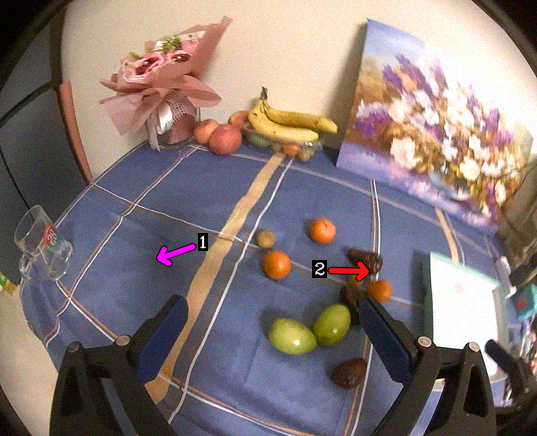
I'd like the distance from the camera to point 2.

Looks like 10.6 inches.

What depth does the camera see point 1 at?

Maybe 10.3 inches.

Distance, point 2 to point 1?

roughly 11.7 inches

